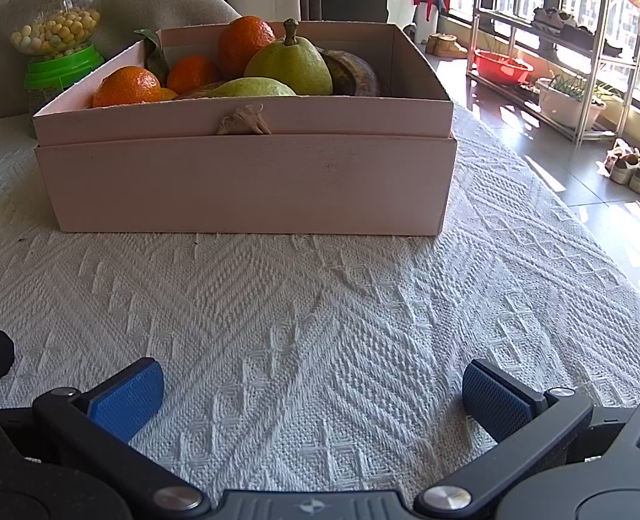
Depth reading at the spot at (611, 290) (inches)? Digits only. 7.3
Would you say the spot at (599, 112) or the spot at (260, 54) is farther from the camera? spot at (599, 112)
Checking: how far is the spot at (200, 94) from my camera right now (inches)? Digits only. 11.1
